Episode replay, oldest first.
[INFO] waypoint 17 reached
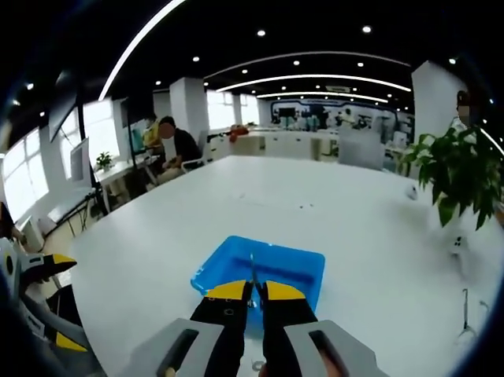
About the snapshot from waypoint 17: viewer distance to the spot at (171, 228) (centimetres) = 41.1
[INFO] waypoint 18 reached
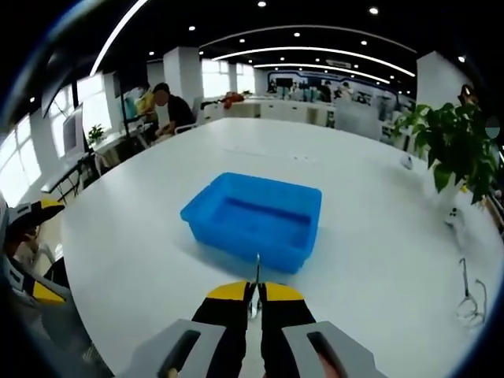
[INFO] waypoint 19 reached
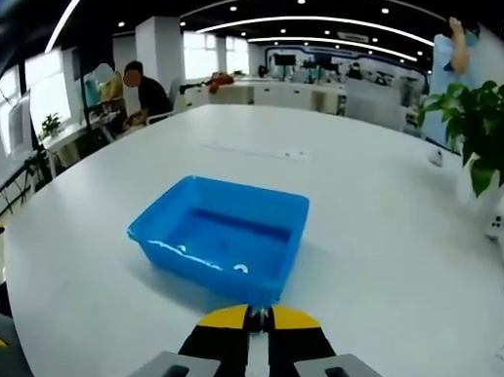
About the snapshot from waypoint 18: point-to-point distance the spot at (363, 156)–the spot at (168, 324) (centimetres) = 67.7
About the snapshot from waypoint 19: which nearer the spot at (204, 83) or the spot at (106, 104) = spot at (106, 104)
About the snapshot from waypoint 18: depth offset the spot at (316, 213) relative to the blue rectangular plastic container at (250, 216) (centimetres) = -7.2
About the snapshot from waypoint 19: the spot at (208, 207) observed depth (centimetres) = 27.5
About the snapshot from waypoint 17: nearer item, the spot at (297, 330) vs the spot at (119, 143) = spot at (297, 330)
